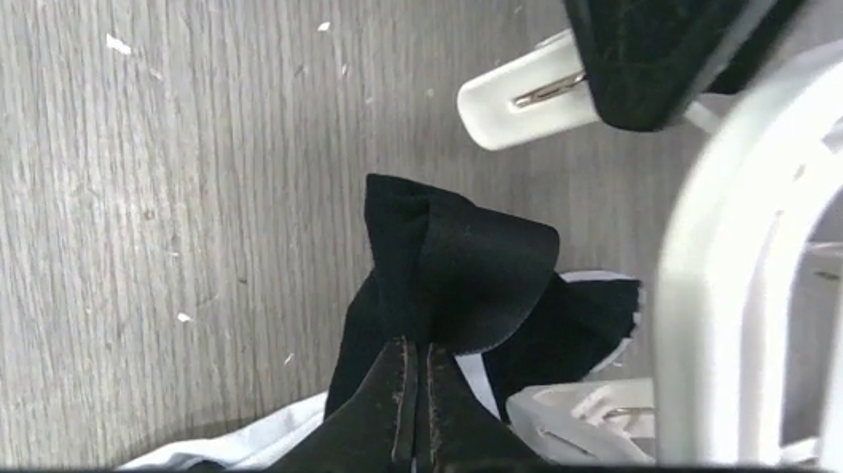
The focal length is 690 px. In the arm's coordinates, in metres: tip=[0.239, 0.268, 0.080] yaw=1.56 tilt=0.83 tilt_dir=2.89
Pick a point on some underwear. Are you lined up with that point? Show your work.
Underwear: pixel (458, 255)
Where the gripper would land if lowered straight down: (363, 318)
Gap right in the picture ≈ 0.007 m
Gap up in the picture ≈ 0.023 m
Picture right, in the arm's axes = (cos(yaw), sin(yaw)) = (cos(1.56), sin(1.56)) = (0.011, 1.000)
Picture up, in the arm's axes = (-sin(yaw), cos(yaw)) = (-1.000, 0.011)
Move = gap right · picture right + gap up · picture up = 0.007 · (0.011, 1.000) + 0.023 · (-1.000, 0.011) = (-0.023, 0.007) m
New position = tip + move = (0.239, 0.268) + (-0.023, 0.007) = (0.216, 0.275) m
Distance to move = √((-0.023)² + 0.007²) = 0.024 m
Lined up (within 0.02 m)? 0.024 ≥ 0.02, so no
